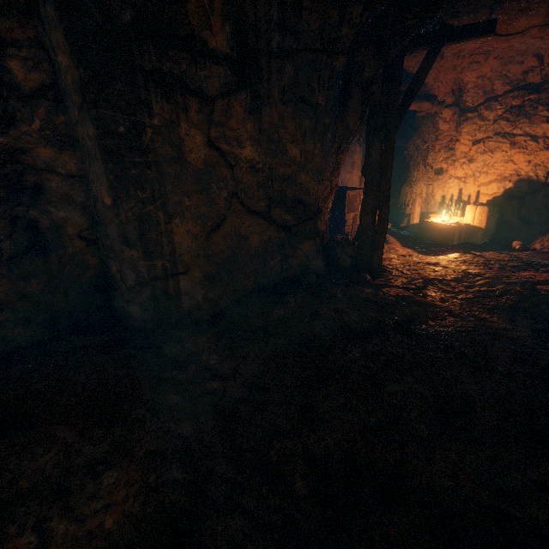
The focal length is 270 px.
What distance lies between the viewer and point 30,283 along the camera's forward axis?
4.43 metres

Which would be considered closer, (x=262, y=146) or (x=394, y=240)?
(x=262, y=146)

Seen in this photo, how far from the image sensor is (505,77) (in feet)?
22.8

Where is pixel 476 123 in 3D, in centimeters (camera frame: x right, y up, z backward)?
(568, 426, -772)

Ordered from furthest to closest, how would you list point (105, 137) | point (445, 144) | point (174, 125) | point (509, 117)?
point (445, 144) > point (509, 117) > point (174, 125) > point (105, 137)

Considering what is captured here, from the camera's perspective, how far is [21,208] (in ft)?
13.9

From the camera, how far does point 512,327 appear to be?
4.12m

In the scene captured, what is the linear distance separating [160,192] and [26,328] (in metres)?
2.85

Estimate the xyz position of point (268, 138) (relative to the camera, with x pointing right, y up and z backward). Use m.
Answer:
(-0.10, 2.18, -4.41)

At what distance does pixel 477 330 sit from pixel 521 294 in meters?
1.79

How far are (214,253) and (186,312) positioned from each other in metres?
1.02

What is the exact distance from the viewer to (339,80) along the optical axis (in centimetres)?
448

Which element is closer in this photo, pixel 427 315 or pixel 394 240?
pixel 427 315

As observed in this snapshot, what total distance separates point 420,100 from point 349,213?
3.45m

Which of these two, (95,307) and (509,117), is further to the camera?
(509,117)

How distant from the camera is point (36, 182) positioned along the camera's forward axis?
4.29m

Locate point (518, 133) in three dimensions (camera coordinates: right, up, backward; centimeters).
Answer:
(635, 367, -714)

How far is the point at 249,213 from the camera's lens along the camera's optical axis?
487cm

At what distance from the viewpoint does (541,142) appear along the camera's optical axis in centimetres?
685

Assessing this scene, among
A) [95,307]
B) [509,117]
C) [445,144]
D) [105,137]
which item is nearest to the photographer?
[105,137]

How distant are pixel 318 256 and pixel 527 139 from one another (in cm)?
632

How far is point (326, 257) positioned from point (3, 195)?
6072 mm

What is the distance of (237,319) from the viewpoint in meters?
4.33
